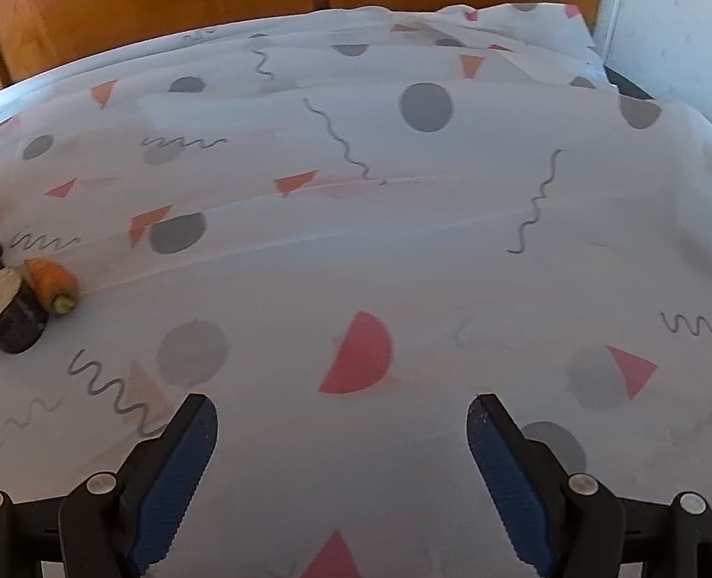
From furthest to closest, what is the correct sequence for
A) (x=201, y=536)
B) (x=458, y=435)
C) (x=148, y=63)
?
(x=148, y=63) > (x=458, y=435) > (x=201, y=536)

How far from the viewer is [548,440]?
0.132 metres

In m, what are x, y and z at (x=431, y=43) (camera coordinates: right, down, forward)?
(0.074, -0.234, 0.347)

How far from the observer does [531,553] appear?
65 millimetres

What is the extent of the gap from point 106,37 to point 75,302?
0.351 m

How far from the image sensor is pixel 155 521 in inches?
2.61

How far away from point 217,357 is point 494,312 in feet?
0.370

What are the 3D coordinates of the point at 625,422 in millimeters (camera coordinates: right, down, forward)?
(107, 53, 134)

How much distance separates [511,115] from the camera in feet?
0.702

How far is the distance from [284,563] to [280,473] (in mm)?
30

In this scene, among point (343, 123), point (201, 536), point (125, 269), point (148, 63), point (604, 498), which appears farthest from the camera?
point (148, 63)

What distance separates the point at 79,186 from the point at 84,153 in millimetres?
45

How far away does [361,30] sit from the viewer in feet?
1.202

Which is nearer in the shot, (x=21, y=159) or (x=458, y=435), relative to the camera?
(x=458, y=435)

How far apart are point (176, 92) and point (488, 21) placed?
0.988 ft

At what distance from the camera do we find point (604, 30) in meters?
0.422

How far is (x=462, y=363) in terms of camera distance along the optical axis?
153 mm

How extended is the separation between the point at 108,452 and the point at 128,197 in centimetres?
15.4

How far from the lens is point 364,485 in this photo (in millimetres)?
124

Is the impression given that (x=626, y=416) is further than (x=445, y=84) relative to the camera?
No

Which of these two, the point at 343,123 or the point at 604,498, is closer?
the point at 604,498

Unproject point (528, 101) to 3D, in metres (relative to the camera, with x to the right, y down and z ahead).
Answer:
(0.100, -0.107, 0.209)

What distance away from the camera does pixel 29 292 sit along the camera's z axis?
149mm
